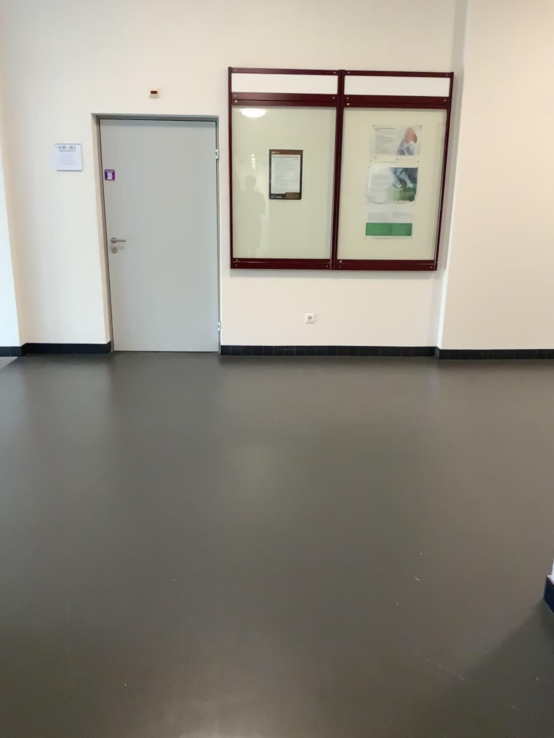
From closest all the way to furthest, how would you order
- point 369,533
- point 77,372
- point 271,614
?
point 271,614
point 369,533
point 77,372

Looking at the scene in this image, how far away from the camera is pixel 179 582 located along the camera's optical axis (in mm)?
2322

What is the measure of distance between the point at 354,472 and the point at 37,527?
1582 millimetres

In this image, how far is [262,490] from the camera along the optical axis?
3.08 meters

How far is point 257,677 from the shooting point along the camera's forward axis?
187 cm

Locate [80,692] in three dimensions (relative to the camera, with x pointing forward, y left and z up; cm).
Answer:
(181, 58, -95)

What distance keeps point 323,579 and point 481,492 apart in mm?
1119

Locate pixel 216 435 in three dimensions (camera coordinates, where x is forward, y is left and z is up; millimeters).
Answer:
(3768, 377, -419)

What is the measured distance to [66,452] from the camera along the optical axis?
11.3 ft

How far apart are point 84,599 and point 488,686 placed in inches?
54.5

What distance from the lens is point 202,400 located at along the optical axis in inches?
172

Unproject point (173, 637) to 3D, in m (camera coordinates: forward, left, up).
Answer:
(2.04, 0.35, -0.89)

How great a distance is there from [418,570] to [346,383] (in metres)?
2.52

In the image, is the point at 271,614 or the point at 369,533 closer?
the point at 271,614

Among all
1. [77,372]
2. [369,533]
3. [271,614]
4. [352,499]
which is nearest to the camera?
[271,614]

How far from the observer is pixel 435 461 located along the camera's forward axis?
344 cm

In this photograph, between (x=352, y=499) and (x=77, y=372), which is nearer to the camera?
(x=352, y=499)

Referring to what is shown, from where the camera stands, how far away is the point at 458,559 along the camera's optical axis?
98.7 inches

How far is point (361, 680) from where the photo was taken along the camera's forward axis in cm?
187

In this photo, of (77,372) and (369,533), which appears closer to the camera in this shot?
(369,533)

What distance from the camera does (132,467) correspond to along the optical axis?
329 centimetres

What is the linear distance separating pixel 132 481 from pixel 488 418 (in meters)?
2.36

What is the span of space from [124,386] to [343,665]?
312 cm
